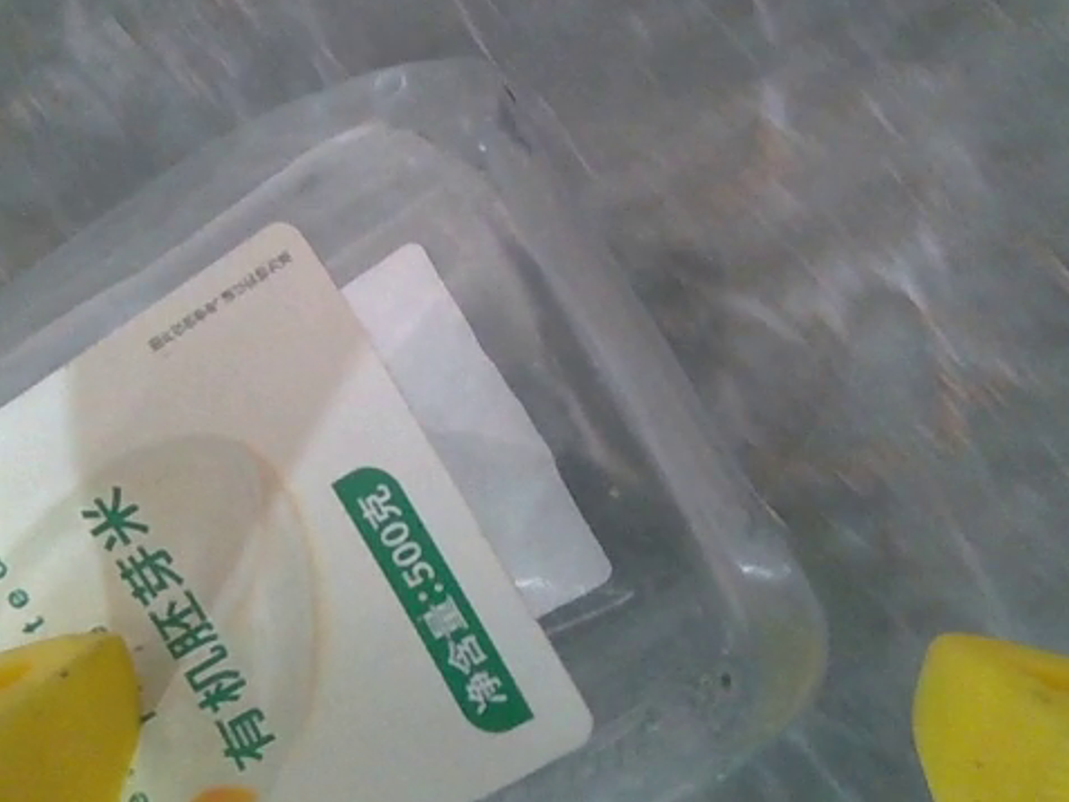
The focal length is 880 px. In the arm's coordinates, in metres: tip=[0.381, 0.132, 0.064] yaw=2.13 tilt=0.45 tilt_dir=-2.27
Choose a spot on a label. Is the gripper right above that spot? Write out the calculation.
Label: pixel (218, 489)
Where the gripper would land: (527, 676)
Gap right in the picture ≈ -0.033 m
Gap up in the picture ≈ 0.019 m
Picture right, in the arm's axes = (cos(yaw), sin(yaw)) = (cos(2.13), sin(2.13)) = (-0.531, 0.848)
Picture up, in the arm's axes = (-sin(yaw), cos(yaw)) = (-0.848, -0.531)
Move = gap right · picture right + gap up · picture up = -0.033 · (-0.531, 0.848) + 0.019 · (-0.848, -0.531) = (0.001, -0.038) m
Goal = tip + move = (0.381, 0.132) + (0.001, -0.038) = (0.382, 0.094) m
Length of the move = √(0.001² + (-0.038)²) = 0.038 m
Lined up (within 0.02 m)? 0.038 ≥ 0.02, so no
